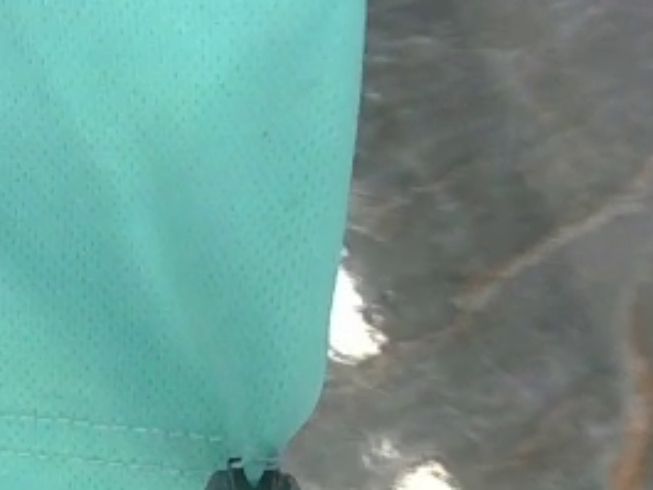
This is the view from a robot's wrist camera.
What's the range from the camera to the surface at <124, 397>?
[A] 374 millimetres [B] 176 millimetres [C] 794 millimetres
B
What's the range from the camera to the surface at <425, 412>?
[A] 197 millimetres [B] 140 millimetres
A
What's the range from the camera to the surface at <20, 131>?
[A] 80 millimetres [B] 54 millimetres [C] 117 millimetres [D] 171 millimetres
D
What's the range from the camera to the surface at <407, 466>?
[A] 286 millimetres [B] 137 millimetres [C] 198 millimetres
C
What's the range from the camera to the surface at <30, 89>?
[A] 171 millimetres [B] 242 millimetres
A
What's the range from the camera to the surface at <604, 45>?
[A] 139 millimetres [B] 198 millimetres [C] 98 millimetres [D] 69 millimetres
B
